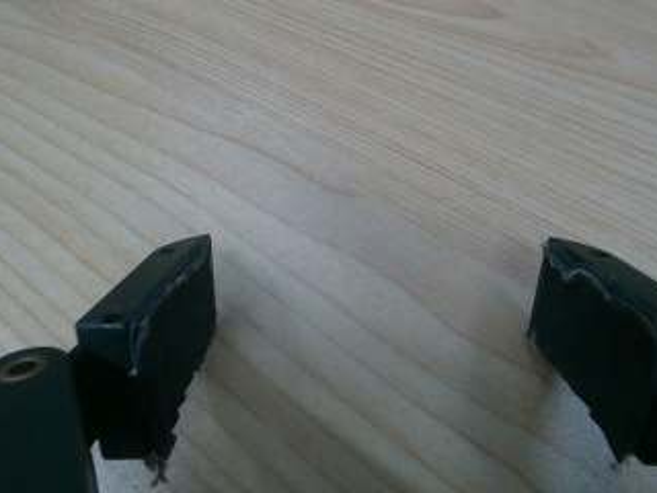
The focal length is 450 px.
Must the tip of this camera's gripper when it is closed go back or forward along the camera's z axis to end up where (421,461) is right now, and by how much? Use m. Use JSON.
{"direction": "back", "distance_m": 0.021}

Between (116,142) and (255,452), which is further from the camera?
(116,142)

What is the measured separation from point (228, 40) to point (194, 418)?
0.394 feet

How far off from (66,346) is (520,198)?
0.12m

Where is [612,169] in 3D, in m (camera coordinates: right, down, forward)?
(0.080, -0.022, 0.125)

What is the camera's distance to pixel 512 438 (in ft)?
0.31

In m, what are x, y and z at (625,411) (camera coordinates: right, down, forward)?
(0.044, 0.024, 0.065)

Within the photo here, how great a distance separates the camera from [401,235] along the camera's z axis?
0.380 feet

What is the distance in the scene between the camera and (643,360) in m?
0.06

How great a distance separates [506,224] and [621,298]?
5.3 centimetres

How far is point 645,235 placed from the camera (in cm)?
11.5

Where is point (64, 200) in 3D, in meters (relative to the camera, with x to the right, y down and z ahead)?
(-0.072, -0.013, 0.121)

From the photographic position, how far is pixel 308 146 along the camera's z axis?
129 millimetres

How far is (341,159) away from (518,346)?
0.07 metres

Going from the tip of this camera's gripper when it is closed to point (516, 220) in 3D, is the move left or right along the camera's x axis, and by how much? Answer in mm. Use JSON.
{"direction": "right", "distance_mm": 41}

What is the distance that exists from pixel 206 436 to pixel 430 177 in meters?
0.09

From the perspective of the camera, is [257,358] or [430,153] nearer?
[257,358]

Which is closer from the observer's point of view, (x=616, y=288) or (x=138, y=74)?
(x=616, y=288)

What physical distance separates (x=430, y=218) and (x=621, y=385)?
6.1 centimetres

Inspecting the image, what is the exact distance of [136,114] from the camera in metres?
0.14

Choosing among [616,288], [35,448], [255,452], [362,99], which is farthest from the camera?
[362,99]

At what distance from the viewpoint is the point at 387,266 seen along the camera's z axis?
0.11 m

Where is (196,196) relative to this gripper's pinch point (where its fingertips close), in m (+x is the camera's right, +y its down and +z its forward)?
(-0.045, -0.020, 0.009)

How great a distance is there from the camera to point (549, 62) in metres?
0.14

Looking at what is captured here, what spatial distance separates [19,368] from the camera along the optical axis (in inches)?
2.28

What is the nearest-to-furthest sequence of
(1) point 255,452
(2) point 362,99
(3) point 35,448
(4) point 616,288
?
(3) point 35,448
(4) point 616,288
(1) point 255,452
(2) point 362,99

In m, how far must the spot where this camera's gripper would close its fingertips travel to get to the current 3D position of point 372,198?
0.02
